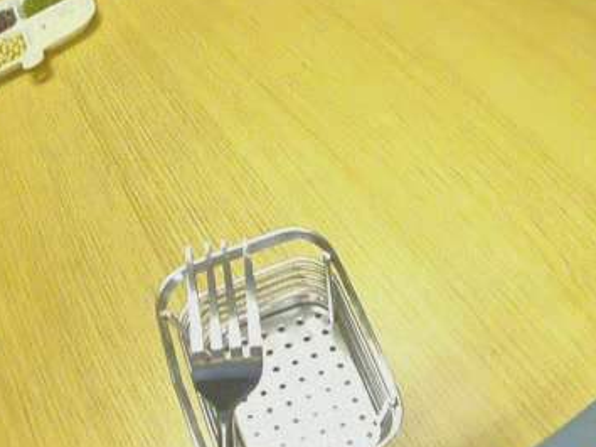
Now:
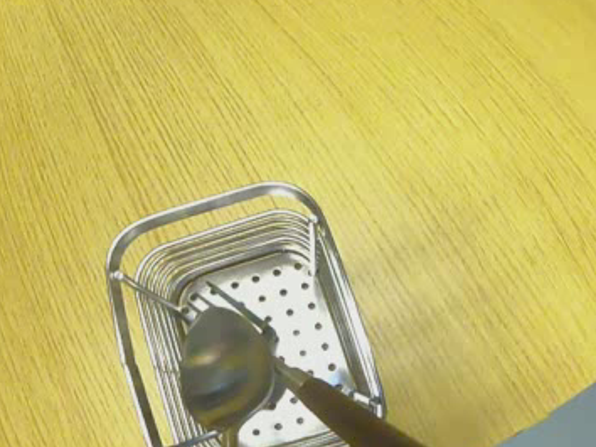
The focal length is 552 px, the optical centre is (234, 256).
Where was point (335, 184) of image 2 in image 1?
[346, 245]
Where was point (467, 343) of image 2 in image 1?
[475, 372]
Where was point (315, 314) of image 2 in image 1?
[336, 356]
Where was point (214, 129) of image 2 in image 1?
[235, 202]
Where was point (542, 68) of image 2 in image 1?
[522, 124]
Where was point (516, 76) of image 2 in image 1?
[498, 135]
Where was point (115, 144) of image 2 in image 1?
[147, 220]
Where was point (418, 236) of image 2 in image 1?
[422, 283]
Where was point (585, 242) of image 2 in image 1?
[574, 273]
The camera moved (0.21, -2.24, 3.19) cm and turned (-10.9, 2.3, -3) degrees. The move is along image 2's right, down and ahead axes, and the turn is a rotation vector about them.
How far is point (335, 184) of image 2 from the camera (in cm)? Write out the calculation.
In image 1: (346, 245)
Lens distortion: too large to triangulate
Depth by eye ≈ 27.4 cm
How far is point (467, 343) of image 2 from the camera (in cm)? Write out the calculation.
In image 1: (475, 372)
Lens distortion: too large to triangulate
Depth by eye ≈ 23.4 cm
